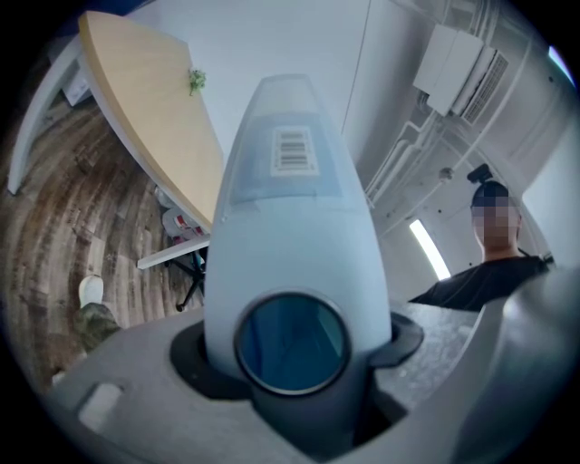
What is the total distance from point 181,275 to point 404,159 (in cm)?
299.3

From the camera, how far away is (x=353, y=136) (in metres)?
1.64

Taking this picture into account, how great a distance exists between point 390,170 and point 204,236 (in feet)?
7.75

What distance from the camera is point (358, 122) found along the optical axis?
1.44m

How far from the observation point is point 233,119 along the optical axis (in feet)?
3.21

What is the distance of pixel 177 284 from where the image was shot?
1040mm

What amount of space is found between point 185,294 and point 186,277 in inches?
7.73

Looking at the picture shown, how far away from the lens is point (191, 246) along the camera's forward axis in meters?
0.72

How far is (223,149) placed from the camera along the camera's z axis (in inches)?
47.69

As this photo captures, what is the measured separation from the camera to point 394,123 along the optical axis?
5.037ft

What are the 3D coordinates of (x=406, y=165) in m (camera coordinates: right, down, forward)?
(1.684, -1.002, 1.591)

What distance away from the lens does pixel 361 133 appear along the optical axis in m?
1.62

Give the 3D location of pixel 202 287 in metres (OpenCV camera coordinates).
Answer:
(-1.017, 0.620, 1.296)

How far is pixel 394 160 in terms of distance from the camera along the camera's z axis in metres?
1.56

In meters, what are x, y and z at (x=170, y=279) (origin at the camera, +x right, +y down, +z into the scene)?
(-1.142, 0.442, 0.979)
